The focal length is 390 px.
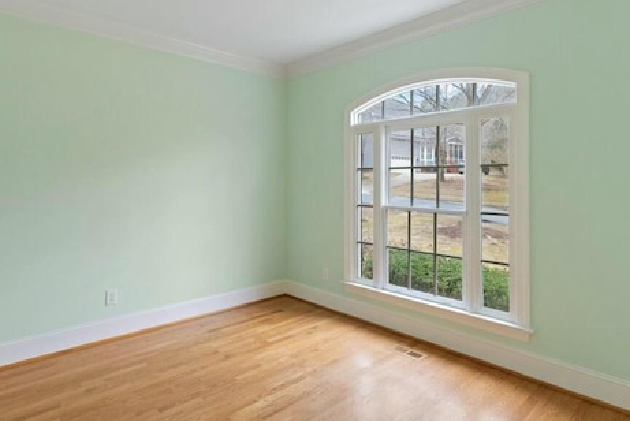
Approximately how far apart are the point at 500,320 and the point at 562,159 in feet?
4.00

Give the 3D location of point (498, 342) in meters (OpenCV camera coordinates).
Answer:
(1.32, 0.95, 3.02)

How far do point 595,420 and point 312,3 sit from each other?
321 cm

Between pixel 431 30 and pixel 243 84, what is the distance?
1.99 metres

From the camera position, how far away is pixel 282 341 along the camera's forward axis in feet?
11.2

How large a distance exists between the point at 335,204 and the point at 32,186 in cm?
271

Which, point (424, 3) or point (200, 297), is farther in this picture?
point (200, 297)

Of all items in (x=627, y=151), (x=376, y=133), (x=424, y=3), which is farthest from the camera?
(x=376, y=133)

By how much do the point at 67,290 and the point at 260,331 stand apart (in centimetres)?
165

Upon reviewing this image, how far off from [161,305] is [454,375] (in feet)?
8.34

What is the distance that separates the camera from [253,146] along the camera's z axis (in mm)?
4300

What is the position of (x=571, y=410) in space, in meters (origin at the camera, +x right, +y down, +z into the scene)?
(1.50, 1.17, 2.52)

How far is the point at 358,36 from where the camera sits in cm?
359

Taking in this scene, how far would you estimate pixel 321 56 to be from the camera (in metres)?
4.06

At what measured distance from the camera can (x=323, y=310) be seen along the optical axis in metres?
4.20

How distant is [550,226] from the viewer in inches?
108

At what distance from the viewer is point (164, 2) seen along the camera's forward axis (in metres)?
2.75

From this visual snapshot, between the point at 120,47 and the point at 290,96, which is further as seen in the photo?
the point at 290,96

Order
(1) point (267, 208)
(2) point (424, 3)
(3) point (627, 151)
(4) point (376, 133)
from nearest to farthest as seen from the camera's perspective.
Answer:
(3) point (627, 151)
(2) point (424, 3)
(4) point (376, 133)
(1) point (267, 208)

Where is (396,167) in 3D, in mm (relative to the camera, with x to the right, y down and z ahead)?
(753, -413, 3683)

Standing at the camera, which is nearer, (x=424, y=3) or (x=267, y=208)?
(x=424, y=3)

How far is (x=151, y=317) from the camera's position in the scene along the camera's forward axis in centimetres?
355

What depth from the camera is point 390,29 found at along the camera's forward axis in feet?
11.2
